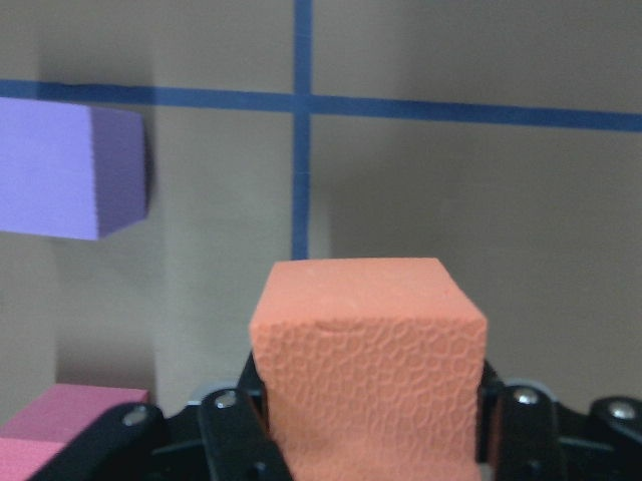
<question>So how far is point (4, 257) from point (457, 146), in m?</question>
<answer>0.258 m</answer>
<question>Is point (4, 257) more distant from the camera than 0.4 m? Write 1 for yes and 0 for no.</question>
<answer>0</answer>
<question>What's the camera depth reading for point (457, 146), in m?</question>
<answer>0.248 m</answer>
<question>What's the camera's distance to point (398, 452), in m?</question>
<answer>0.124 m</answer>
<question>Work out how far point (447, 321) is from point (398, 452). Report lengths in m.</question>
<answer>0.039 m</answer>
<question>How far does the camera sit from point (428, 80), in m?</question>
<answer>0.243 m</answer>
<question>Could you estimate how far point (327, 236) is from the camera, in m?</question>
<answer>0.256 m</answer>
<question>How far is point (10, 252) from point (428, 80), in m?</question>
<answer>0.248 m</answer>
